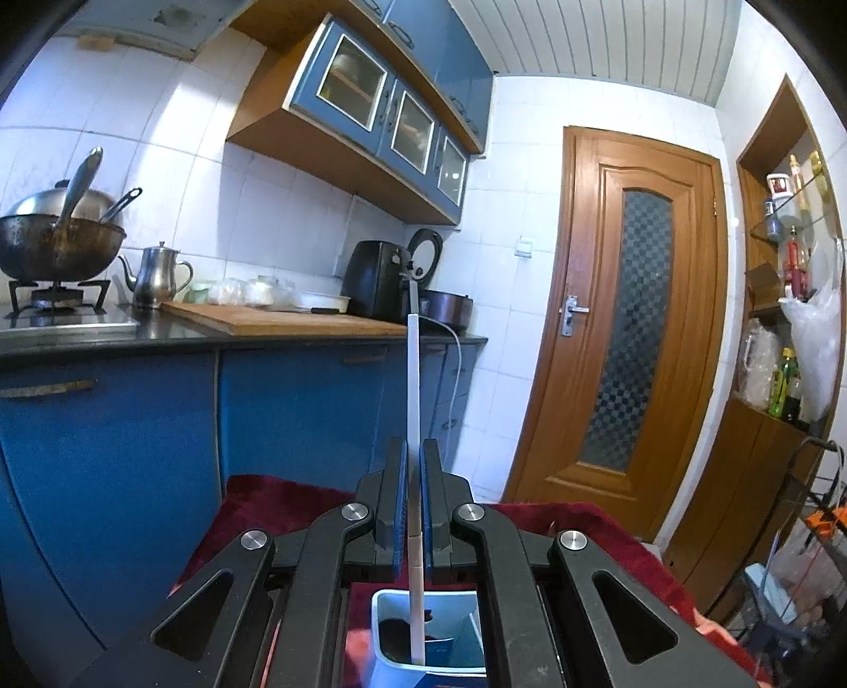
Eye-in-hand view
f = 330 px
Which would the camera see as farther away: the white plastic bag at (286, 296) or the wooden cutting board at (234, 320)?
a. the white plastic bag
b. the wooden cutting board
a
